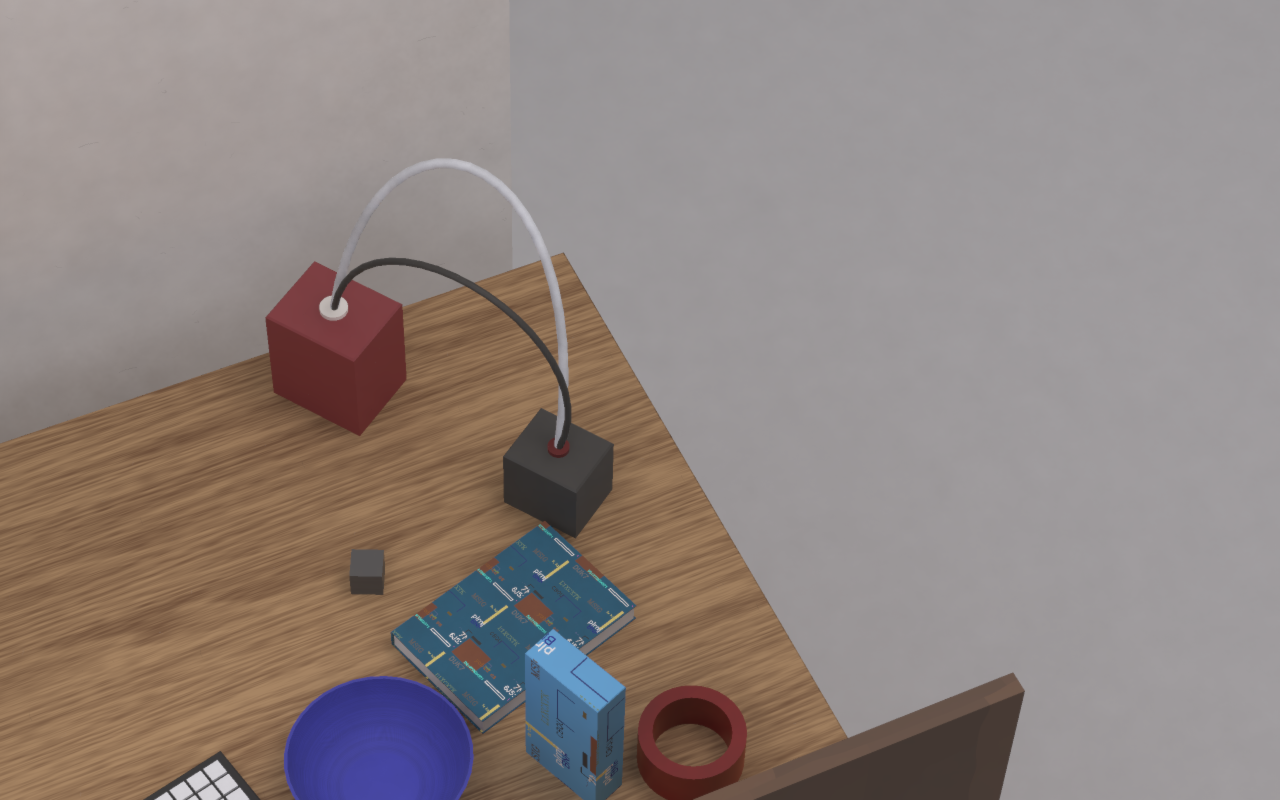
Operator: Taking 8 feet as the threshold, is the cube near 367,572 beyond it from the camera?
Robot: yes
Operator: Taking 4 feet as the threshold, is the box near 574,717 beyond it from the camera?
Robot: yes
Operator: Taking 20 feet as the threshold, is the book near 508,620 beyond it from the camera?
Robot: no
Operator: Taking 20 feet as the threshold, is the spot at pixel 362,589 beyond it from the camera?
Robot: no
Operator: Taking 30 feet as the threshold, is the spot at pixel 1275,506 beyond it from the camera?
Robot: no
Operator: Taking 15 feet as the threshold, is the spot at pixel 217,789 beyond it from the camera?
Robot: no
